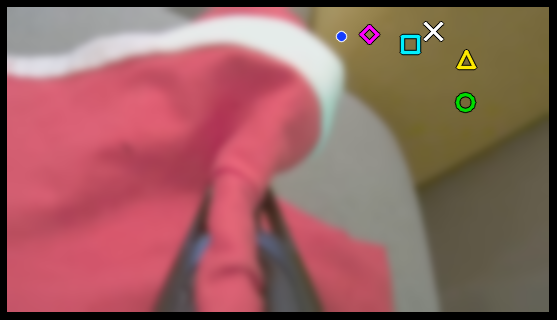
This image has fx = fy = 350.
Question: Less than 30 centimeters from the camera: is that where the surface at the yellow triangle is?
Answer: nope

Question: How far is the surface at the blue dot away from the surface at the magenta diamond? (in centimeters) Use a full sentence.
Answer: A string stretched from the surface at the blue dot to the surface at the magenta diamond would measure 4.3 centimeters.

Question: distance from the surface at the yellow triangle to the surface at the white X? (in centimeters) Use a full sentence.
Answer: Between the surface at the yellow triangle and the surface at the white X, the distance is 5.6 centimeters.

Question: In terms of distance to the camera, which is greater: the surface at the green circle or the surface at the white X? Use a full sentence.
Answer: Ranking the surface at the green circle and the surface at the white X by depth, the farther comes out as the surface at the green circle.

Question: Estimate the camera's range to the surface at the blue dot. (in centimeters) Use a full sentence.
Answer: The depth at the surface at the blue dot is 46.6 centimeters.

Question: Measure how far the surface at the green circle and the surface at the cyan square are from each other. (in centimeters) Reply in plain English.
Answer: Straight-line distance, the surface at the green circle to the surface at the cyan square: 11.9 centimeters.

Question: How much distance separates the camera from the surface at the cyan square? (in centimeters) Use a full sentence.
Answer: The camera is separated from the surface at the cyan square by 41.9 centimeters.

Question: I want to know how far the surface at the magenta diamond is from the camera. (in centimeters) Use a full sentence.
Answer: The z-distance from the camera to the surface at the magenta diamond is 43.3 centimeters.

